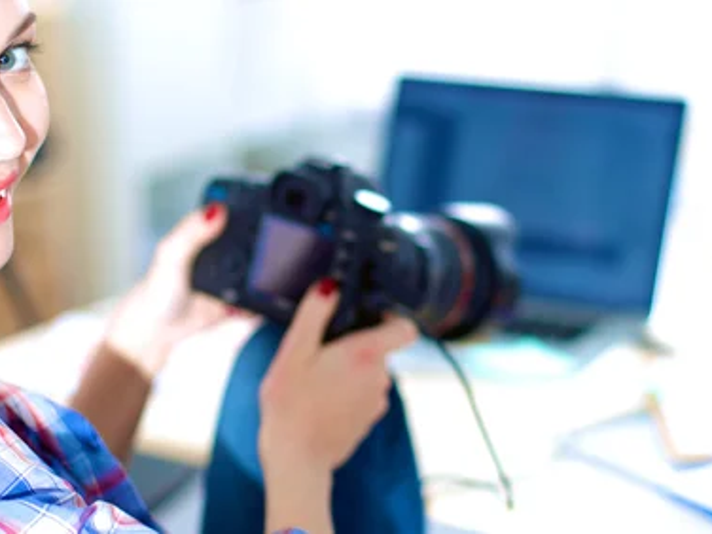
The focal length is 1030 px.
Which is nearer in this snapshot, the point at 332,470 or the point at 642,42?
the point at 332,470

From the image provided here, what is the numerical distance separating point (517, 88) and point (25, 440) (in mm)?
767

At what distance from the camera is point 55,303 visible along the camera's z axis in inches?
100

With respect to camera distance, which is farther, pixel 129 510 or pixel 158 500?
pixel 158 500

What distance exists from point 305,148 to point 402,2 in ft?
1.25

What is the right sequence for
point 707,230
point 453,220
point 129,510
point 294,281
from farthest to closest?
point 707,230, point 453,220, point 294,281, point 129,510

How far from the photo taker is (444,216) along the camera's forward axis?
1.04 meters

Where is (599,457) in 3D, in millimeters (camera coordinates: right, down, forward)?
(214, 167, 899)

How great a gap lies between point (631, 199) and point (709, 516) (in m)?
0.50

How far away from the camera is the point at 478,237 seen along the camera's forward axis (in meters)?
1.02

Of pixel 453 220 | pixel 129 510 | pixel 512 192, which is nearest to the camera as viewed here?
pixel 129 510

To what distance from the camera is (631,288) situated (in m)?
1.21

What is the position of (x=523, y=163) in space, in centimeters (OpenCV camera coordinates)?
(21, -13, 126)

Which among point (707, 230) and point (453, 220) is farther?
point (707, 230)

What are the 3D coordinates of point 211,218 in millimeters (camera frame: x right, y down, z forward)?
(-131, -44, 939)

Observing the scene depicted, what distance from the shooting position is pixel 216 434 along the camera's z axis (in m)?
0.86

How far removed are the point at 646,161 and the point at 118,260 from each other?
67.0 inches

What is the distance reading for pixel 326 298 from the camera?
821 mm

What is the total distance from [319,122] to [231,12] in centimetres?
36

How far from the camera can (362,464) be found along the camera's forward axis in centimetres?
82

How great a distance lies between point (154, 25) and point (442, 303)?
166 cm

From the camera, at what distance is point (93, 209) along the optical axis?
101 inches

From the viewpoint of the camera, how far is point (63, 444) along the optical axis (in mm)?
709
